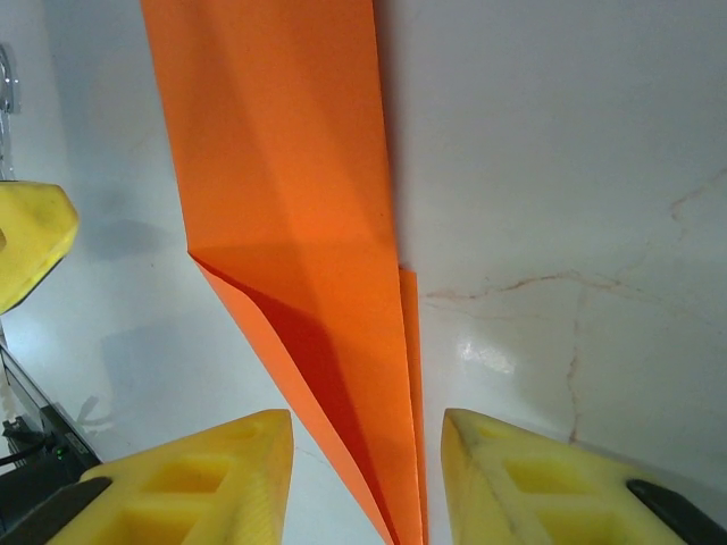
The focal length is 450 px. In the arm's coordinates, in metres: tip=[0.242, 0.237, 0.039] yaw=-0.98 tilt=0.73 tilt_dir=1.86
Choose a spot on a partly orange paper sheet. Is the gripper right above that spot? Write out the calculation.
Partly orange paper sheet: pixel (268, 84)
Going straight down, the gripper lands at: (439, 382)
Offset right in the picture ≈ -0.057 m
Offset up in the picture ≈ 0.076 m
Picture right, in the arm's axes = (cos(yaw), sin(yaw)) = (cos(-0.98), sin(-0.98)) = (0.557, -0.830)
Picture up, in the arm's axes = (-sin(yaw), cos(yaw)) = (0.830, 0.557)
Move = offset right × picture right + offset up × picture up = -0.057 × (0.557, -0.830) + 0.076 × (0.830, 0.557) = (0.031, 0.090) m
Goal = tip + move = (0.242, 0.237) + (0.031, 0.090) = (0.273, 0.327) m
Distance to move = √(0.031² + 0.090²) = 0.095 m
Lined up (within 0.02 m)? 0.095 ≥ 0.02, so no
